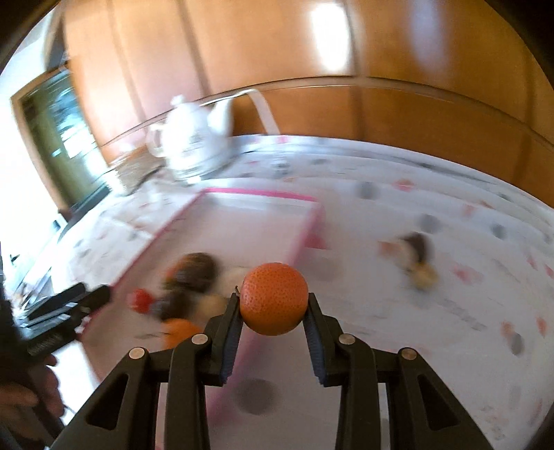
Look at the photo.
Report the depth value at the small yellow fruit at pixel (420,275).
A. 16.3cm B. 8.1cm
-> A
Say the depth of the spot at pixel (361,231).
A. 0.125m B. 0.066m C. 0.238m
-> C
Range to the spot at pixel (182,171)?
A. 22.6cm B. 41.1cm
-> B
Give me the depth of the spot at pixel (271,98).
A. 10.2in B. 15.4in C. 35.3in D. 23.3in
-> B
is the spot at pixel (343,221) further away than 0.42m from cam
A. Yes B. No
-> B
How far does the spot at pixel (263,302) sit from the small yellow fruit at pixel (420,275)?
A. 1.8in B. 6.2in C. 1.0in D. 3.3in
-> B
